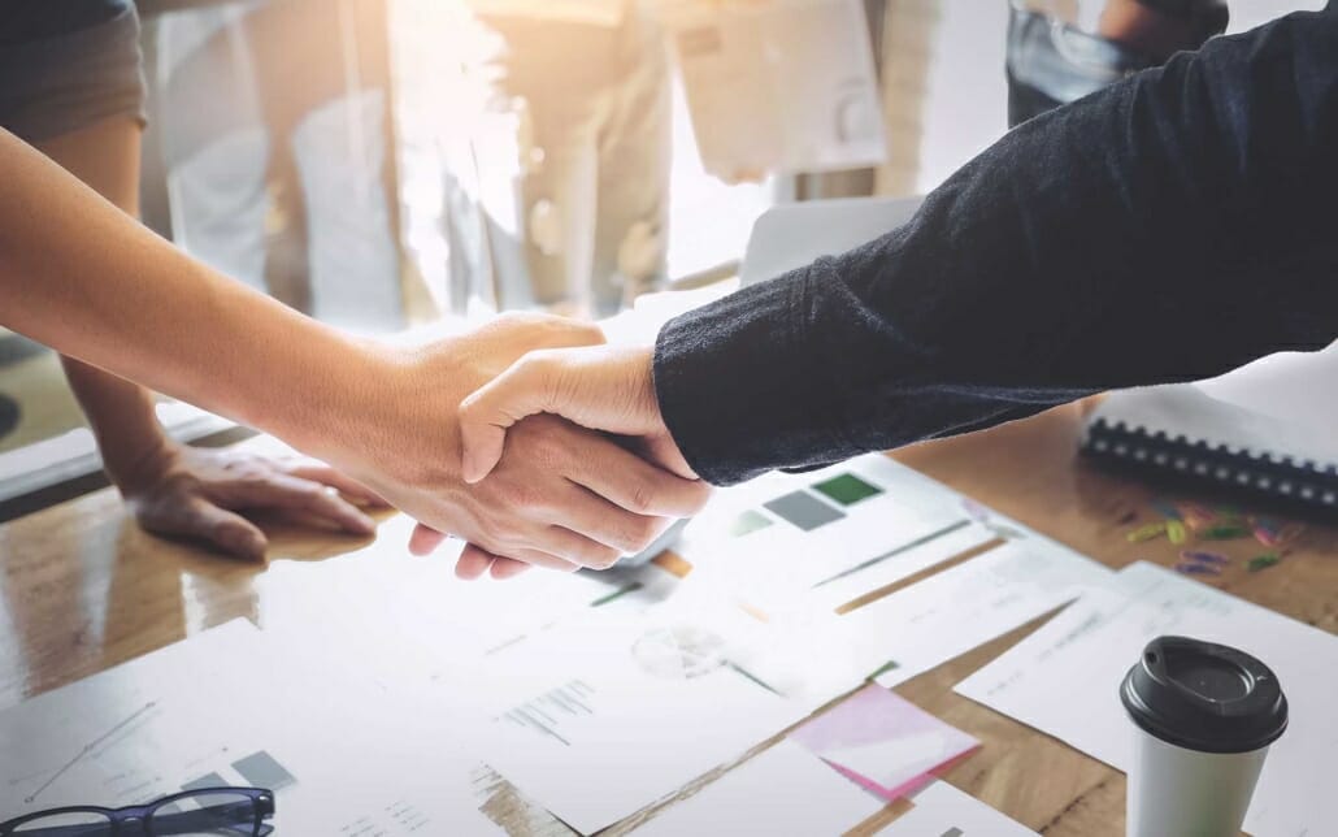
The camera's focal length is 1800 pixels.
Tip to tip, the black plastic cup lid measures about 0.079 m.
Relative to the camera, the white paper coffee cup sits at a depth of 0.849 m.
